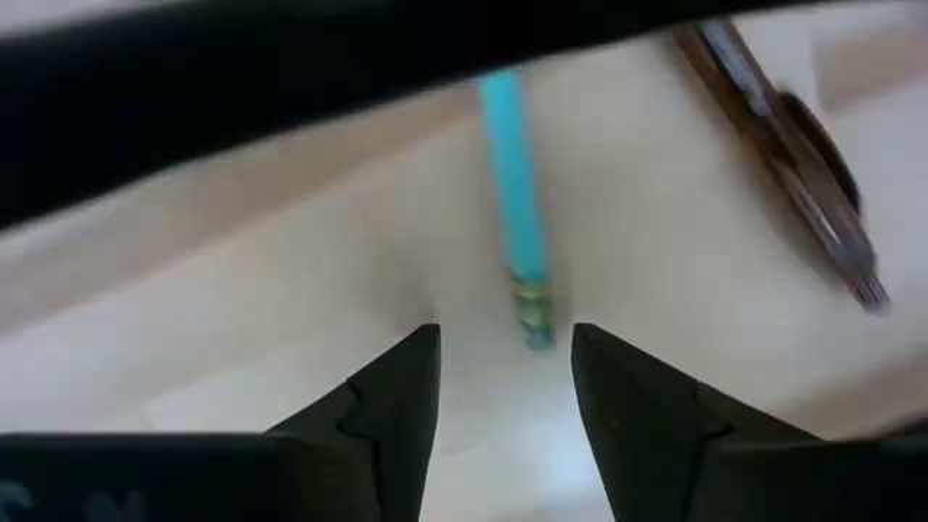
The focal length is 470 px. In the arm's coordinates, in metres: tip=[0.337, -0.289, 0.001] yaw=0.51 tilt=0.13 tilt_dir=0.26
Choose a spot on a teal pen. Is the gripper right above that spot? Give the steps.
Teal pen: pixel (500, 92)
Going straight down, the gripper lands at: (505, 334)
Gap right in the image ≈ -0.003 m
Gap up in the image ≈ 0.057 m
Image right, in the arm's axes = (cos(yaw), sin(yaw)) = (cos(0.51), sin(0.51)) = (0.873, 0.488)
Image up, in the arm's axes = (-sin(yaw), cos(yaw)) = (-0.488, 0.873)
Move = gap right · image right + gap up · image up = -0.003 · (0.873, 0.488) + 0.057 · (-0.488, 0.873) = (-0.030, 0.048) m
Target = tip + move = (0.337, -0.289) + (-0.030, 0.048) = (0.307, -0.241) m
Length of the move = √((-0.030)² + 0.048²) = 0.057 m
Lined up (within 0.02 m)? 0.057 ≥ 0.02, so no
